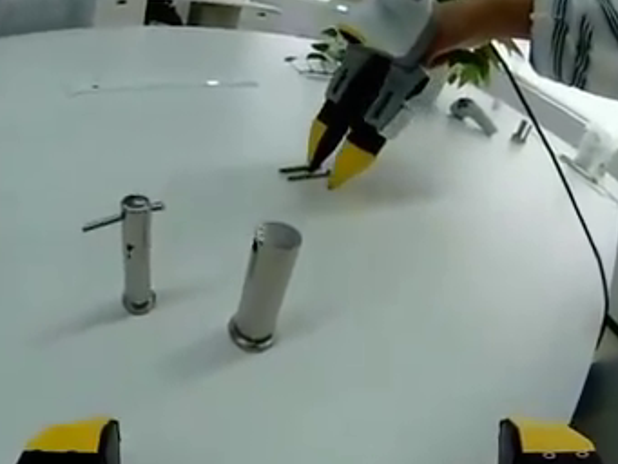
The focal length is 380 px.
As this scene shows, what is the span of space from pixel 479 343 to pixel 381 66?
23.8 centimetres

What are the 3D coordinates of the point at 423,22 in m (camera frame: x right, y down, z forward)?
(0.084, -0.156, 0.246)

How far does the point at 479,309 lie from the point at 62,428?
0.27 meters

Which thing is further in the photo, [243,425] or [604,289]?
[604,289]

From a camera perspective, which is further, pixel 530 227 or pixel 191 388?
pixel 530 227

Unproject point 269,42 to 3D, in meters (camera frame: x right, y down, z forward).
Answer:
(-0.109, -0.536, 0.990)

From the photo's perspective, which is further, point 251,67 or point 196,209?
point 251,67

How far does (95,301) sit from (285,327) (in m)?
0.10

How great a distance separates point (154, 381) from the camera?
155 millimetres

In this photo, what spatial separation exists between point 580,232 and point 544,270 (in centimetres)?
24.6

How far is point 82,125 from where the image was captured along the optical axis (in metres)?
0.33

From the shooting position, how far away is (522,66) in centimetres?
197.1

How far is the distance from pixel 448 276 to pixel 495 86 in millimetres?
2335

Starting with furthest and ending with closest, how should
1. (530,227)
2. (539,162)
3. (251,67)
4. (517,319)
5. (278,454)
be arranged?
(539,162) > (251,67) > (530,227) > (517,319) > (278,454)

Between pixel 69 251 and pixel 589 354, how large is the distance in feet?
1.34

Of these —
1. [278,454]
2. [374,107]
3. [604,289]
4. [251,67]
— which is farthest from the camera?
[251,67]

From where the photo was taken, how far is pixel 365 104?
327 millimetres

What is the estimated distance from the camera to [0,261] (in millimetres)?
174

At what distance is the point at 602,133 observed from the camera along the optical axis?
108.5cm

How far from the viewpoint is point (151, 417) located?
0.14 metres

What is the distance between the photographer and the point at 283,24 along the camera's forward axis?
341.8 centimetres

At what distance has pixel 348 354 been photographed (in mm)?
200

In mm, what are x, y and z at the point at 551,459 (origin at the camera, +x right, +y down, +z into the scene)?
(66, 60, 75)
